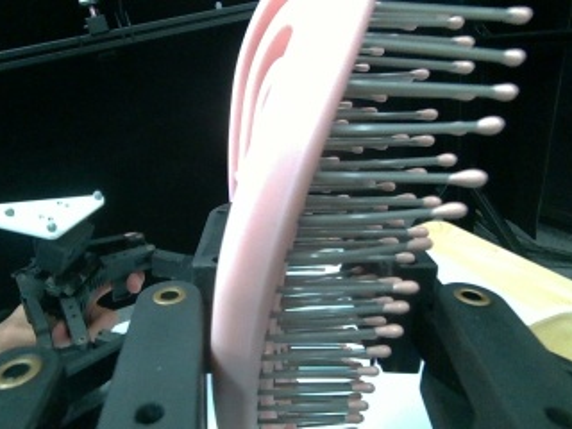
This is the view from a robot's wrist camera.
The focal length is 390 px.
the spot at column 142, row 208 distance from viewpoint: 109.5 centimeters.
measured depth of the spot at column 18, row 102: 86.7 centimeters.
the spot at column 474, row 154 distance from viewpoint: 139.3 centimeters.
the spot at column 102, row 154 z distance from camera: 100.0 centimeters.
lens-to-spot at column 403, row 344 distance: 8.1 centimeters.
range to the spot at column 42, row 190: 96.4 centimeters.
